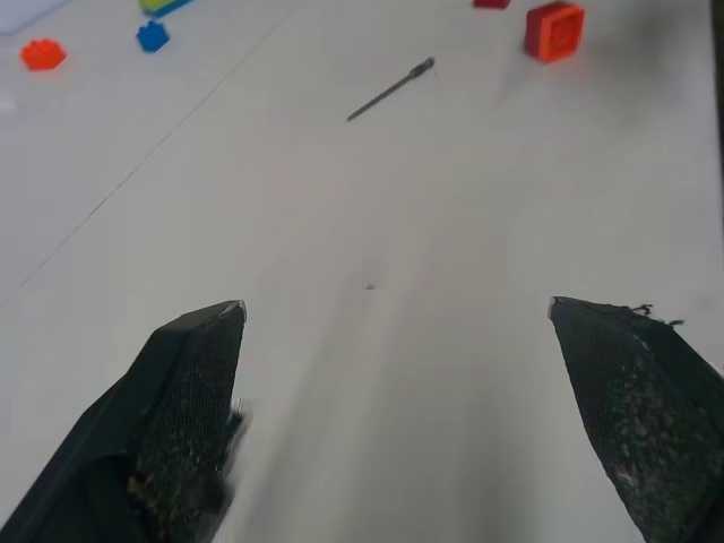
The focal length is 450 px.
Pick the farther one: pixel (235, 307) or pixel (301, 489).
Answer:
Pixel (301, 489).
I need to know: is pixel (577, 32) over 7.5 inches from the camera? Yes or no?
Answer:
Yes.
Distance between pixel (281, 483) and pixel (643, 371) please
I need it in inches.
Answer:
6.1 inches.
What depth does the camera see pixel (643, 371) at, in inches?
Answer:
2.8 inches.
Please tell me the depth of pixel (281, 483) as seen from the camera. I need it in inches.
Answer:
7.2 inches.
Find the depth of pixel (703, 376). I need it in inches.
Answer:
2.5 inches.
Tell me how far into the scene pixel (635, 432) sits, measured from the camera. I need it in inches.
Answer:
2.8 inches.
